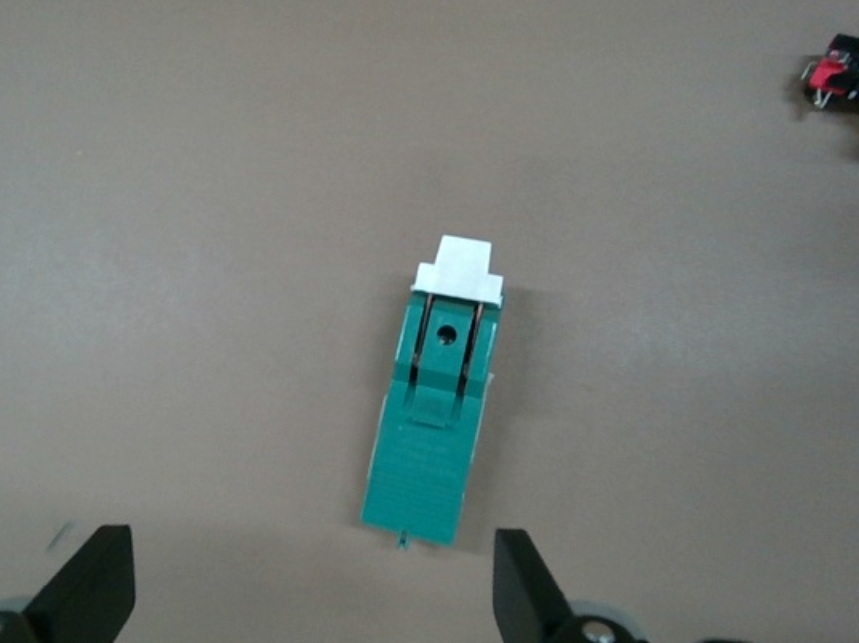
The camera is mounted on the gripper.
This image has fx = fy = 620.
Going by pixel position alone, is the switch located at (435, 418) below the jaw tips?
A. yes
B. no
B
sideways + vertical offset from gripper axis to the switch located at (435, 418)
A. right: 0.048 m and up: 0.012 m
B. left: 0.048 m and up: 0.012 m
A
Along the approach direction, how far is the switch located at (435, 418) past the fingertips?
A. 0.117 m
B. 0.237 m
A
